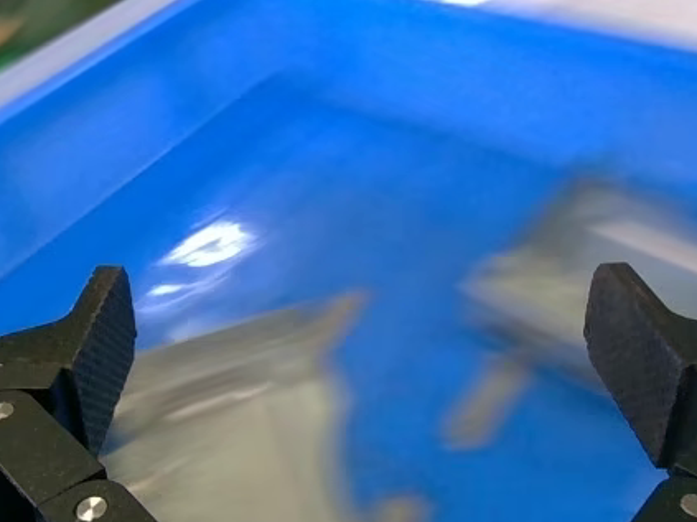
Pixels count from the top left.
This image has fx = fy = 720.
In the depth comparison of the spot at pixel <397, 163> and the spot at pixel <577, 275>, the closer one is the spot at pixel <577, 275>.
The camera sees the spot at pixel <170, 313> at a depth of 34.4cm.
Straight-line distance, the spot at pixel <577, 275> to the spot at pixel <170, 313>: 19.0cm.
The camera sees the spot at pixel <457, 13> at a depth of 37.3cm.
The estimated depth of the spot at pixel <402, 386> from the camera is 30.2cm.
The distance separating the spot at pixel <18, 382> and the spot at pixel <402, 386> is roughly 20.5cm.
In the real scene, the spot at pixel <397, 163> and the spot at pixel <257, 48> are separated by 13.9cm, point to point.
